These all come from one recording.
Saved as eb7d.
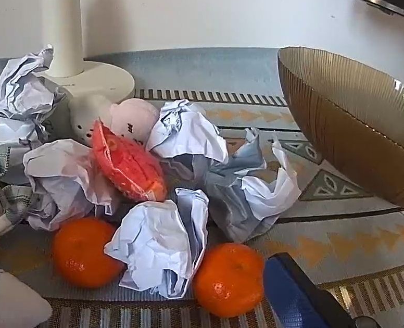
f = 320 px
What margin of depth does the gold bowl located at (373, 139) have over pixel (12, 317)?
That's about 8.9 cm.

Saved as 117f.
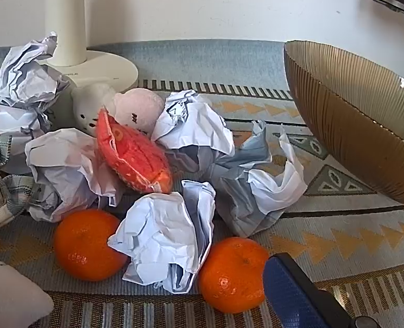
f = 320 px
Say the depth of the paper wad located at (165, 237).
It's about 13.0 cm away.

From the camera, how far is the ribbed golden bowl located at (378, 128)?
The ribbed golden bowl located at (378, 128) sits about 18.9 cm away.

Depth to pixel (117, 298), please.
Estimated at 15.4 cm.

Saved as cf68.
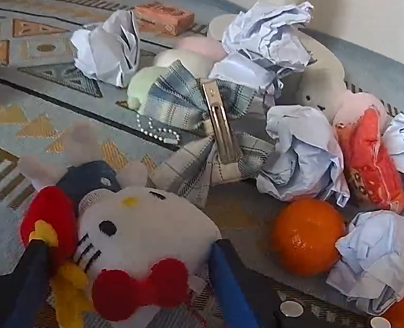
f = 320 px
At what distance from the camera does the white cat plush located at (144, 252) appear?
About 10.0 cm from the camera.

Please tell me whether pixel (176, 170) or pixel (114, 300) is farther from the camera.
It would be pixel (176, 170).

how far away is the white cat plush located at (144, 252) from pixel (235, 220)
Around 8.4 cm, point to point.

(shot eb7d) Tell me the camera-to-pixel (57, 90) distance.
I'd say 20.1 cm.

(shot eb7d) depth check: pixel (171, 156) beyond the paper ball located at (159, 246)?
yes

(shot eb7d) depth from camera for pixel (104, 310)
Depth: 15.2 cm.

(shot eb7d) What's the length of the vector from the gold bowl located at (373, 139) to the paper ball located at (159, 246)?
Around 15.7 cm.

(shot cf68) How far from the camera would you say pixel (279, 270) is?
16.0 cm.

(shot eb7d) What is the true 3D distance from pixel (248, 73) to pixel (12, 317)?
Around 41.8 cm.

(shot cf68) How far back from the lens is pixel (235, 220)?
Looks like 17.5 cm.

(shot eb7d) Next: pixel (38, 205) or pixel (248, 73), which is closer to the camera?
Pixel (38, 205) is closer to the camera.

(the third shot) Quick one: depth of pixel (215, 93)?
Roughly 17.9 cm from the viewpoint.

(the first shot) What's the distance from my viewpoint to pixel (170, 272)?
14.1 cm, roughly.

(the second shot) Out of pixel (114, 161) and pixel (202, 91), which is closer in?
The closer one is pixel (114, 161).

